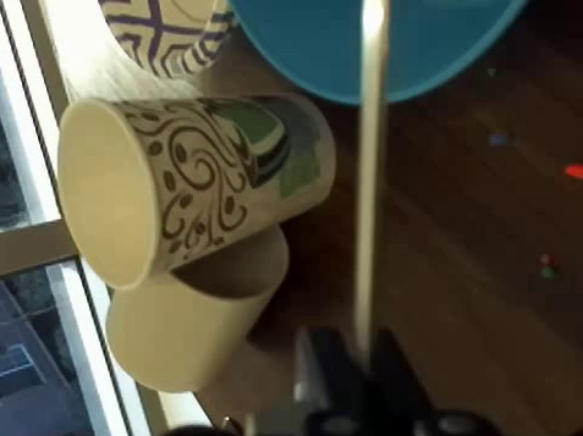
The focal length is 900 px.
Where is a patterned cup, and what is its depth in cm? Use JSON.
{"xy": [187, 171], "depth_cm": 37.1}
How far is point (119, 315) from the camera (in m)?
0.481
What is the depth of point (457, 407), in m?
0.404
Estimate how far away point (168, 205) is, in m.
0.365
